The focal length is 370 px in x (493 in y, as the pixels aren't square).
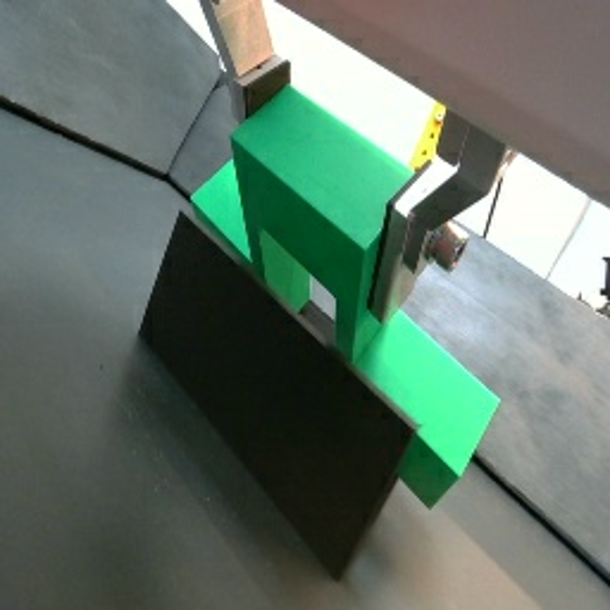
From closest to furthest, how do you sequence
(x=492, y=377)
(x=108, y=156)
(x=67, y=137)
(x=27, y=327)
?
1. (x=27, y=327)
2. (x=492, y=377)
3. (x=67, y=137)
4. (x=108, y=156)

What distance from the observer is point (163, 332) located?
0.17 meters

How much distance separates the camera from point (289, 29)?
889 mm

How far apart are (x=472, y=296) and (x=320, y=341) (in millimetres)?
320

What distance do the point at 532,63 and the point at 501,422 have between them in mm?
313

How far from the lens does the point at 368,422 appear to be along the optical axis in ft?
0.41

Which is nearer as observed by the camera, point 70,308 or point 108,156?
point 70,308

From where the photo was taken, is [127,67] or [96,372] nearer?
[96,372]

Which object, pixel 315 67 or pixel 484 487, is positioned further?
pixel 315 67

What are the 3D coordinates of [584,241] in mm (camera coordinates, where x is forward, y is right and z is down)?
(1010, 785, -135)

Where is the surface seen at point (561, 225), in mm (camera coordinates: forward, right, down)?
(679, 484, -114)

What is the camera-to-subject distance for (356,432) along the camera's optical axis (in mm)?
126

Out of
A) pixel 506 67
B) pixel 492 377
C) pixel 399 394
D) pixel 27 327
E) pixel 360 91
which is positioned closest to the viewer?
pixel 506 67

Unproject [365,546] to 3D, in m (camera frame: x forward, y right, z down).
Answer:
(0.150, 0.027, 0.073)

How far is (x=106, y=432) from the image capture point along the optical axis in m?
0.12

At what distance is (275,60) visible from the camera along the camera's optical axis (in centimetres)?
18.8

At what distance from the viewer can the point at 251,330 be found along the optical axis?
146 mm

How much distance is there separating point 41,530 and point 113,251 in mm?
166

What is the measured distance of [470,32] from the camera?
78 mm

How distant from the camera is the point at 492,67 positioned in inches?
3.07

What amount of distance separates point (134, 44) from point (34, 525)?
49.0cm

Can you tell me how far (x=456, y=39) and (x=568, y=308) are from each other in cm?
40.1

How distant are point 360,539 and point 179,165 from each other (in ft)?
1.53
